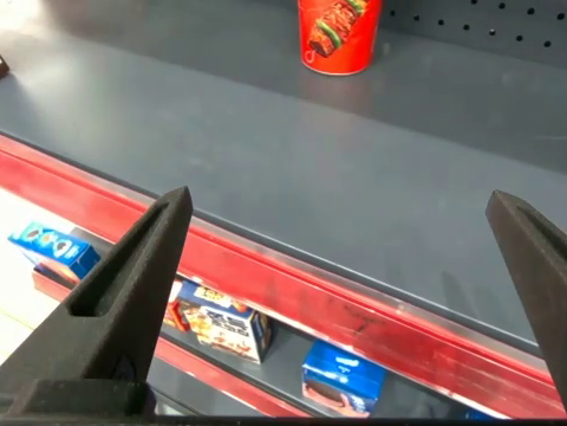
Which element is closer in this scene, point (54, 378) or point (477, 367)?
point (54, 378)

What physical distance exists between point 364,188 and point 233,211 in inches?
3.41

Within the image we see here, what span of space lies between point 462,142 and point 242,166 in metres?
0.164

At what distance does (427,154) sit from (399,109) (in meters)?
0.055

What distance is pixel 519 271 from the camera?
10.0 cm

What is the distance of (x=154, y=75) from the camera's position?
13.43 inches

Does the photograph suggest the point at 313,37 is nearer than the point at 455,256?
No

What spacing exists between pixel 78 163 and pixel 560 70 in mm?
419

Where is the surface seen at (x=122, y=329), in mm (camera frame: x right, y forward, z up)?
(-32, 79, -23)

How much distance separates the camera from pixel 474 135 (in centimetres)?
28.5

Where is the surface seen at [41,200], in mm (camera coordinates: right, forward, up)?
(-176, 297, 9)

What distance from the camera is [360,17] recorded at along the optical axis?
305 millimetres

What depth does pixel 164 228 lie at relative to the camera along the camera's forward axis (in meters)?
0.103

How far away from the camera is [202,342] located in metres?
0.550

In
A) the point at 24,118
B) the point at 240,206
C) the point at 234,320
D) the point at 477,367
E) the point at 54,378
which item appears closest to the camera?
the point at 54,378

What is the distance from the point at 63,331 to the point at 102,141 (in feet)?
0.799

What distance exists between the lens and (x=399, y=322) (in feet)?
0.656

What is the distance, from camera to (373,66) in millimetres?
346

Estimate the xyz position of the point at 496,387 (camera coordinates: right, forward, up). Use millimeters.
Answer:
(111, 191, -91)

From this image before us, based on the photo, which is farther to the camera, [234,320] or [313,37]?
[234,320]

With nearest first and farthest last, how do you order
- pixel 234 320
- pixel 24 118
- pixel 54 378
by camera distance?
pixel 54 378, pixel 24 118, pixel 234 320

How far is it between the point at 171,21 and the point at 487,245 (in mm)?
364

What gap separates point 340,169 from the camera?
265mm
